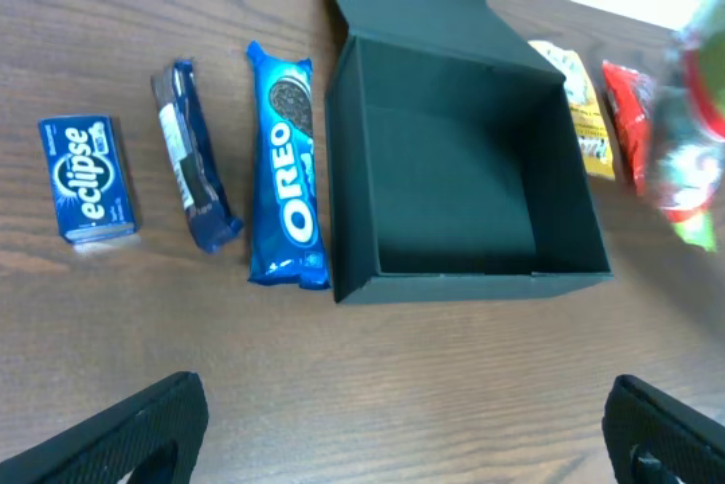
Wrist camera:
the dark blue mint box at (95,217) left/right from fingers (cm)	left 18
estimated depth of the dark blue mint box at (95,217) (cm)	26
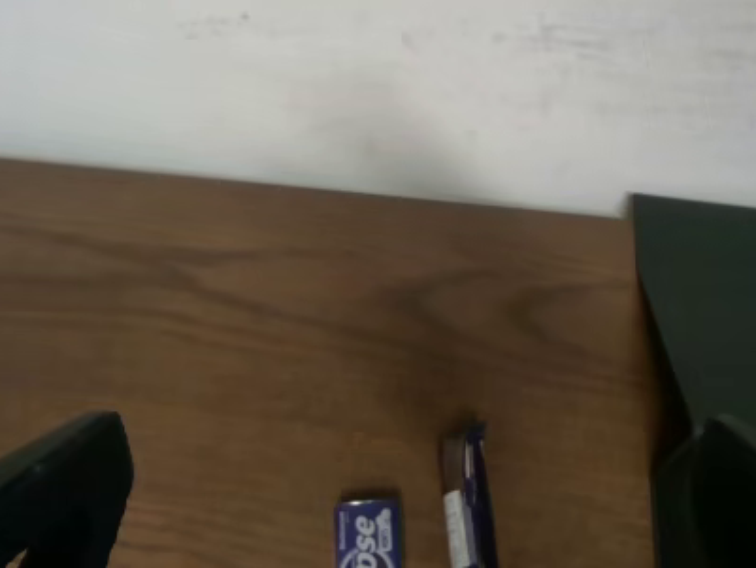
the dark blue mint box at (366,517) left/right from fingers (cm)	left 2
estimated depth of the dark blue mint box (cm)	36
